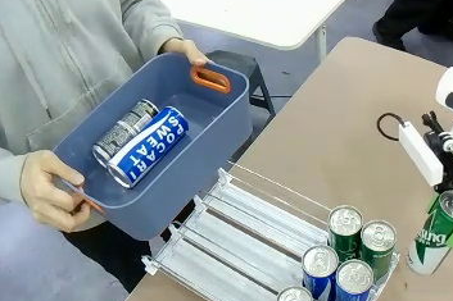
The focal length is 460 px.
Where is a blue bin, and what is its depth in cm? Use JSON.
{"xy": [136, 206], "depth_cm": 57.6}
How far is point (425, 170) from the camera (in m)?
0.45
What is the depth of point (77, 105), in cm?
68.0
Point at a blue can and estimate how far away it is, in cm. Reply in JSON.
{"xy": [134, 162], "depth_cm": 64.6}
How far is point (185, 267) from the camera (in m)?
0.80
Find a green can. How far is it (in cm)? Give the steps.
Pixel: (379, 238)
Edge pixels: (361, 251), (393, 251)
Apparent size = 393 − 361 = 32 px
Physical size ≈ 4.6 cm
Distance = focal length × physical size / apparent size = 460 × 4.6 / 32 = 66.1 cm
